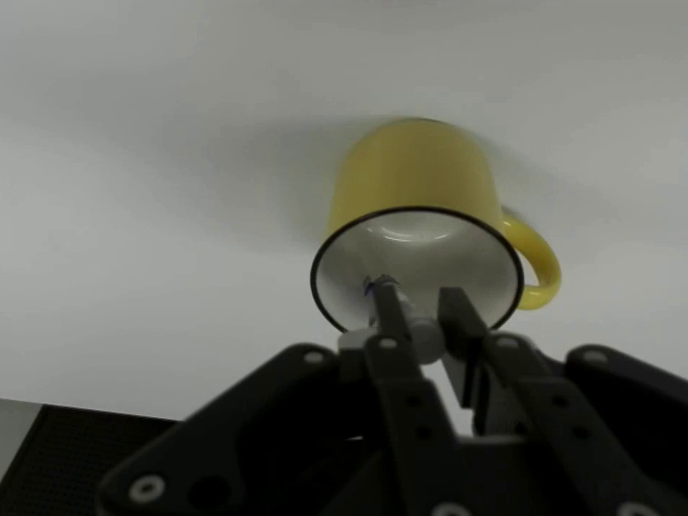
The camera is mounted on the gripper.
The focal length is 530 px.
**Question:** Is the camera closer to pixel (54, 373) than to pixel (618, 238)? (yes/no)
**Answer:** No.

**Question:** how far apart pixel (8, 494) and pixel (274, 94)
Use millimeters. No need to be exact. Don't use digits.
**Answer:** Seven hundred twenty-two millimetres.

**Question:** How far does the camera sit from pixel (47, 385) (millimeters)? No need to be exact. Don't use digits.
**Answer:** Four hundred ninety-five millimetres.

